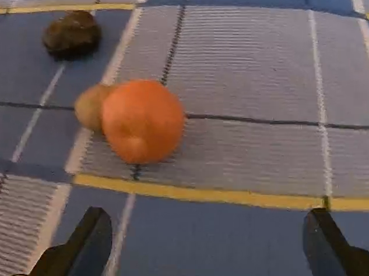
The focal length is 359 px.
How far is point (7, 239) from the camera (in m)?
0.154
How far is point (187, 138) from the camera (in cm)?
19.0
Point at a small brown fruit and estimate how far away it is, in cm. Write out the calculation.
Location: (92, 108)
Endpoints: (85, 128), (97, 83)
Size in pixels = √((97 - 85)² + (128 - 83)²) = 47 px
Real size ≈ 2.5 cm
Depth = focal length × real size / size in pixels = 359 × 2.5 / 47 = 19.1 cm
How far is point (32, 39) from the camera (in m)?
0.260
